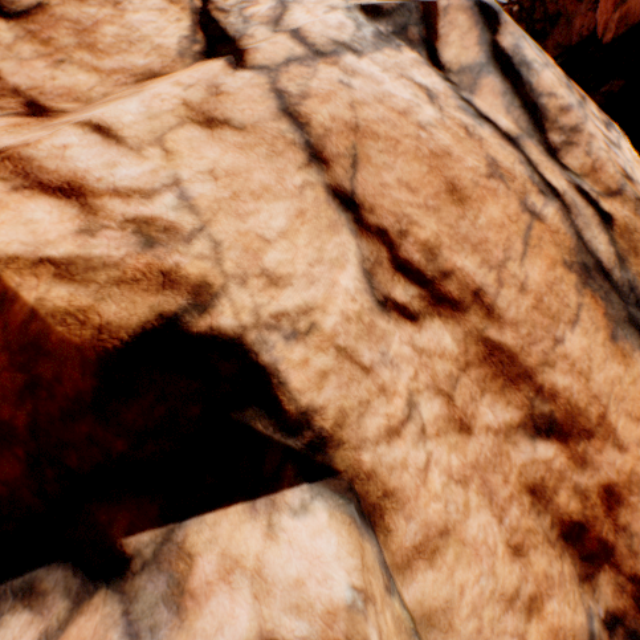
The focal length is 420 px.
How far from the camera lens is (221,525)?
2409mm

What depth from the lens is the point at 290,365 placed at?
2705mm

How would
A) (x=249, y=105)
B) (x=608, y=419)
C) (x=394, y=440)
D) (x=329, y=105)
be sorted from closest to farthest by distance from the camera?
(x=394, y=440), (x=249, y=105), (x=329, y=105), (x=608, y=419)

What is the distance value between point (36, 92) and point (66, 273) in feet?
8.22

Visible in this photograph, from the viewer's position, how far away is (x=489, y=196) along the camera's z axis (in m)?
4.29

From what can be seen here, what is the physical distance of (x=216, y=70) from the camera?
11.4ft

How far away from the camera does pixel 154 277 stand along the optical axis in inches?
94.1

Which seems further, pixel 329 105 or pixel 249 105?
pixel 329 105

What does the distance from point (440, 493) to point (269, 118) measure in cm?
313

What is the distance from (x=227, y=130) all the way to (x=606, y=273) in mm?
4301

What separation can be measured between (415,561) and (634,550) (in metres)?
2.60

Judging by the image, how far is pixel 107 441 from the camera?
2385 mm

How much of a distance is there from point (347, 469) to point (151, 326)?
58.0 inches

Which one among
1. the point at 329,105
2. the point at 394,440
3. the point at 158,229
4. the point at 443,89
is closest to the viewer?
the point at 158,229

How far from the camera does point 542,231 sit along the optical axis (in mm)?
4527

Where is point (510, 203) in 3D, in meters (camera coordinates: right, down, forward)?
(1.94, -1.21, 4.41)

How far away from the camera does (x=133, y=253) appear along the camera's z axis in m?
2.40

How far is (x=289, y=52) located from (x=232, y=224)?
2.25 m

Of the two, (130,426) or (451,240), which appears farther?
(451,240)

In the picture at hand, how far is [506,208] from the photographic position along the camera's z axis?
4364mm

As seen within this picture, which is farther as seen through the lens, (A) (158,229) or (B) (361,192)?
(B) (361,192)

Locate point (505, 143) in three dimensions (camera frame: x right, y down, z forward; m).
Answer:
(2.08, -2.00, 4.81)

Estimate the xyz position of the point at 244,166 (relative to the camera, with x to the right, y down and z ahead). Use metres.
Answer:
(-0.56, -1.13, 3.00)
